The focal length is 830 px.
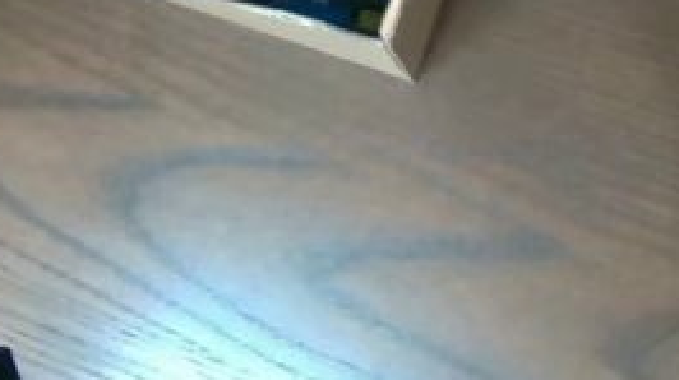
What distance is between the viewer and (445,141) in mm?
369

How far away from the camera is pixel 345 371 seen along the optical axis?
1.234 ft

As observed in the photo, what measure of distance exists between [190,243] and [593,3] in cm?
21.2

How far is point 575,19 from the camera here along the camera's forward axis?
359 millimetres

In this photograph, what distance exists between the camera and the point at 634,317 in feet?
1.163

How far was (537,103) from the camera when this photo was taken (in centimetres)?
36.2

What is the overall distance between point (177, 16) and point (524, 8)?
162 mm

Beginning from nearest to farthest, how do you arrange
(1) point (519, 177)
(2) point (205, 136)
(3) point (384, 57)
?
(3) point (384, 57) < (1) point (519, 177) < (2) point (205, 136)

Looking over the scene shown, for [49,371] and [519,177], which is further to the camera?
[49,371]

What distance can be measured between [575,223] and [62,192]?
0.774ft

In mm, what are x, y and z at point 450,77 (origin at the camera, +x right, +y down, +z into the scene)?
(51, -51, 369)

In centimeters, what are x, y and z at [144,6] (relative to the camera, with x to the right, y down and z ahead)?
(-9.2, -8.8, 39.4)

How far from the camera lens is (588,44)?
0.358 m

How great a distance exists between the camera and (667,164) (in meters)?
0.352

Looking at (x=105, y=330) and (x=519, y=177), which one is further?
(x=105, y=330)

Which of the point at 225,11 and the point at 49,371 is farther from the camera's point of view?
the point at 49,371

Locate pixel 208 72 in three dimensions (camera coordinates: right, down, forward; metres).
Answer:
(-0.060, -0.055, 0.388)

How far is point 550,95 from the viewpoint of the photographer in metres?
0.361

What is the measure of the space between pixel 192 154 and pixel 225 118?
2.2cm

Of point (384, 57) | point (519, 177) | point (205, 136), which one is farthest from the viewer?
point (205, 136)

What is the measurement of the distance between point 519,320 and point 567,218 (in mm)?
49

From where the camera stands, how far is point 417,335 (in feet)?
1.216

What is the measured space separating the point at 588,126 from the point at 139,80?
0.682 ft
